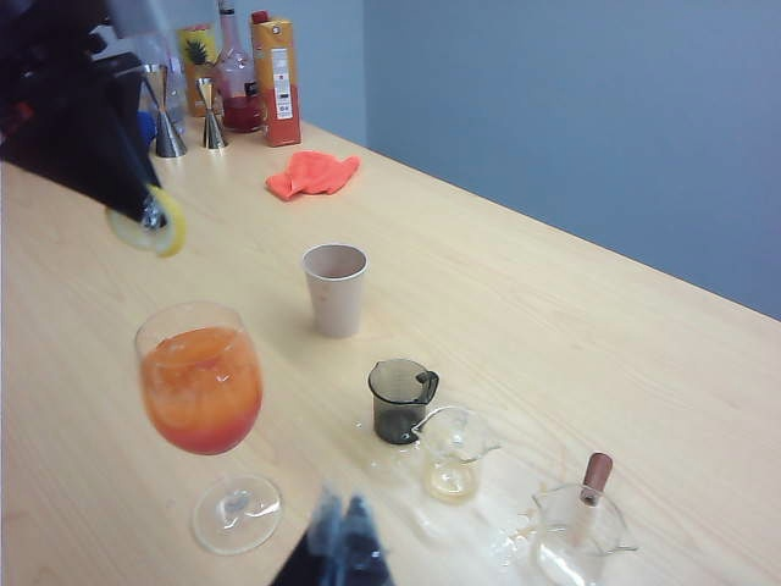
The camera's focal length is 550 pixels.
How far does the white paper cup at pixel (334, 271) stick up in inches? 3.7
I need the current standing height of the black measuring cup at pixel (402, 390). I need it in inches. 2.4
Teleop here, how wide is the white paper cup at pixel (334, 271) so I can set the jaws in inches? 2.3
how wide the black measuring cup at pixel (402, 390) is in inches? 2.1
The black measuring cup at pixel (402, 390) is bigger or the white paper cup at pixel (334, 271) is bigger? white paper cup
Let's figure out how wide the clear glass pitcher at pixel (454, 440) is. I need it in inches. 2.7
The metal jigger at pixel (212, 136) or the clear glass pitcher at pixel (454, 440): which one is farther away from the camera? metal jigger
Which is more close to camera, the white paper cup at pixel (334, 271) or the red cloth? white paper cup
